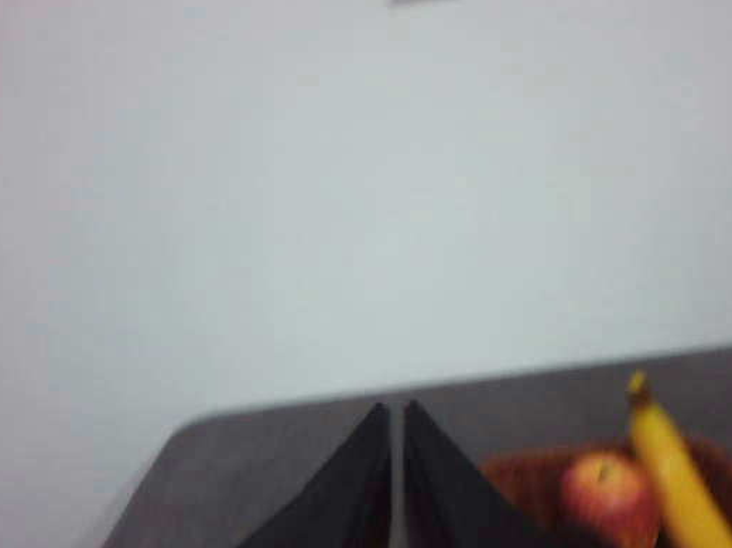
farther from lens, the spot at pixel (137, 236) or the spot at pixel (671, 420): the spot at pixel (137, 236)
the spot at pixel (625, 358) depth value: 805 mm
the spot at pixel (366, 280) depth from viewpoint: 791 mm
distance camera to the spot at pixel (79, 55): 763 mm
the spot at pixel (109, 492) depth (from camera): 828 mm
camera range to the spot at pixel (519, 274): 785 mm
